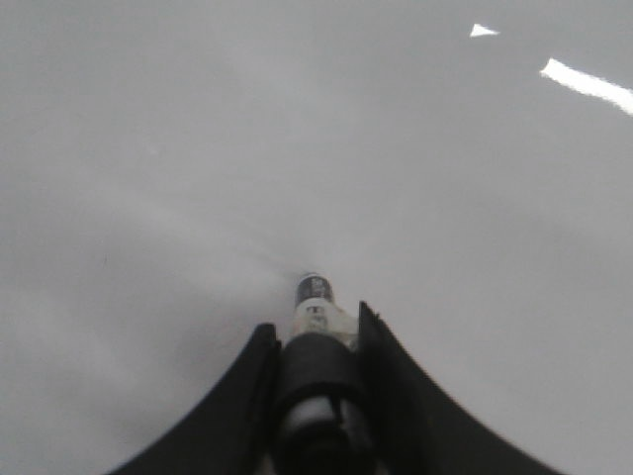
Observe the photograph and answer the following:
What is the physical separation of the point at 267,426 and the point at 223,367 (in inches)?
5.92

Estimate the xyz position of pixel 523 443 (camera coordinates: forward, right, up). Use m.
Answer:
(0.206, 0.088, -0.091)

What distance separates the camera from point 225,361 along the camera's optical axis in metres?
0.220

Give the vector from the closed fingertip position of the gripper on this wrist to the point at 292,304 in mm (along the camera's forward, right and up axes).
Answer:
(101, -12, -3)

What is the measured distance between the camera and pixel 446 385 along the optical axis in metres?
0.209

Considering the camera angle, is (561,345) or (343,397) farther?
(561,345)

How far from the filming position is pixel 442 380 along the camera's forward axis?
8.23 inches

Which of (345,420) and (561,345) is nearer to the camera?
(345,420)

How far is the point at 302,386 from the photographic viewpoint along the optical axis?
8.4 centimetres

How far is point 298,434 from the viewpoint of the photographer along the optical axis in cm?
7.2

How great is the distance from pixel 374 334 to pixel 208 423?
0.134 feet

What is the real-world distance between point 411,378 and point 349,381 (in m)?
0.011

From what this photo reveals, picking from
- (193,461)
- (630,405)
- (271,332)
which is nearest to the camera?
(193,461)

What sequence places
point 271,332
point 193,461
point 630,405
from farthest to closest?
point 630,405 → point 271,332 → point 193,461

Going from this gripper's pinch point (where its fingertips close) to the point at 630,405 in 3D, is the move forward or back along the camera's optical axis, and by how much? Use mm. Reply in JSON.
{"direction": "forward", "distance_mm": 80}

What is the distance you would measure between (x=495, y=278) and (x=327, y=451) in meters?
0.154

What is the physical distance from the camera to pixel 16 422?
215 mm

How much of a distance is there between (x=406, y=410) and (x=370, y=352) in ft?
0.071

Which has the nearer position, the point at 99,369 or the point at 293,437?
the point at 293,437

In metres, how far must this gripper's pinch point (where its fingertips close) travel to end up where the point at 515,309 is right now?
0.123

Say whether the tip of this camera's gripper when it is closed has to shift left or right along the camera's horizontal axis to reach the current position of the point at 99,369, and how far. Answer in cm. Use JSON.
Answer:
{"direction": "left", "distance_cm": 10.0}

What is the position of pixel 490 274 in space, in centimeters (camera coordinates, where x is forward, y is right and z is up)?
(20.7, 7.5, -2.1)

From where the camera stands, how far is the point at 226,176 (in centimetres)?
21.4

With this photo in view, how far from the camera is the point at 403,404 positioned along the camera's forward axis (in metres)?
0.080

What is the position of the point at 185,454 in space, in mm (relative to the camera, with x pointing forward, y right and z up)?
(66, -17, -31)

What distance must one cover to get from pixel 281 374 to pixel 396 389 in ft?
0.070

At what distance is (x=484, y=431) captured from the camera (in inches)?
2.78
